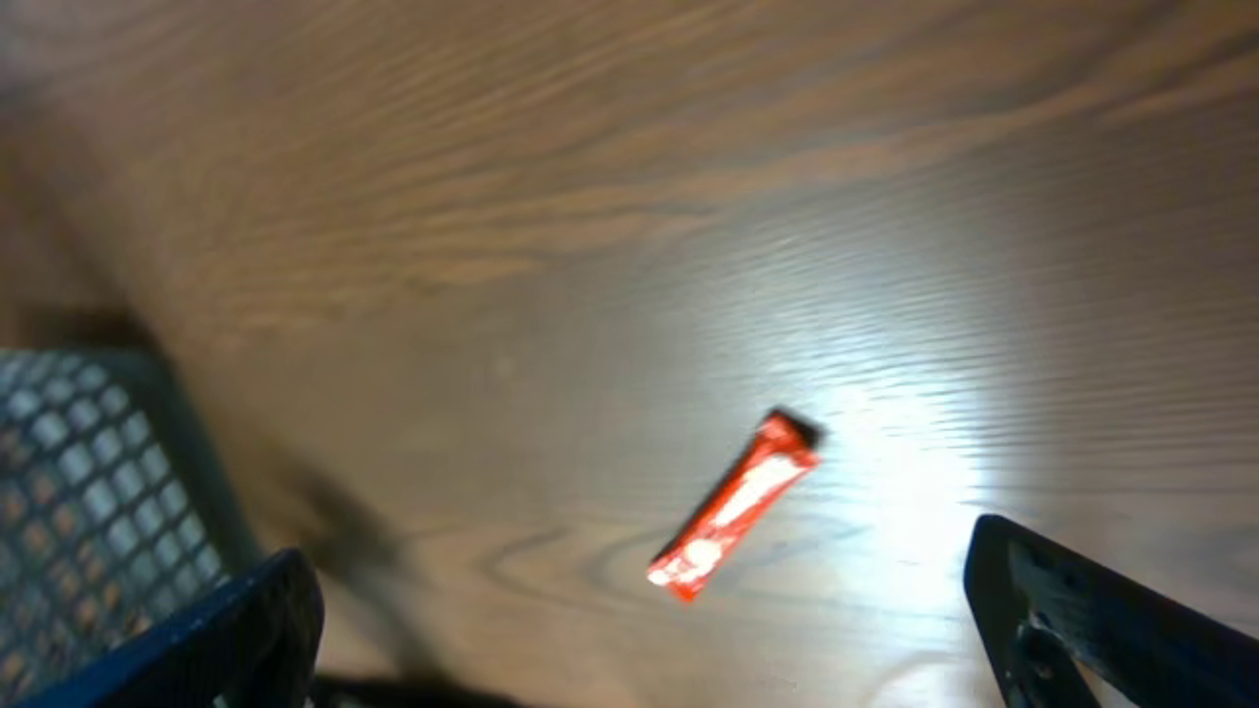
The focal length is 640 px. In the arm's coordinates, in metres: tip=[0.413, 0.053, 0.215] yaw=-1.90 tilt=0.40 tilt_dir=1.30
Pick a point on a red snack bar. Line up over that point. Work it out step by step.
Red snack bar: at (779, 459)
Going straight down, the gripper lands at: (828, 226)
Error right in the image ≈ -0.007 m
Error up in the image ≈ -0.122 m
Image right, in the arm's axes = (cos(yaw), sin(yaw)) = (cos(-1.90), sin(-1.90)) = (-0.323, -0.946)
Image up, in the arm's axes = (-sin(yaw), cos(yaw)) = (0.946, -0.323)
Move = error right · image right + error up · image up = -0.007 · (-0.323, -0.946) + (-0.122) · (0.946, -0.323) = (-0.113, 0.046) m
Target = tip + move = (0.413, 0.053) + (-0.113, 0.046) = (0.300, 0.099) m
Distance to move = √((-0.113)² + 0.046²) = 0.122 m
Lined up before moving (within 0.02 m)? 0.122 ≥ 0.02, so no
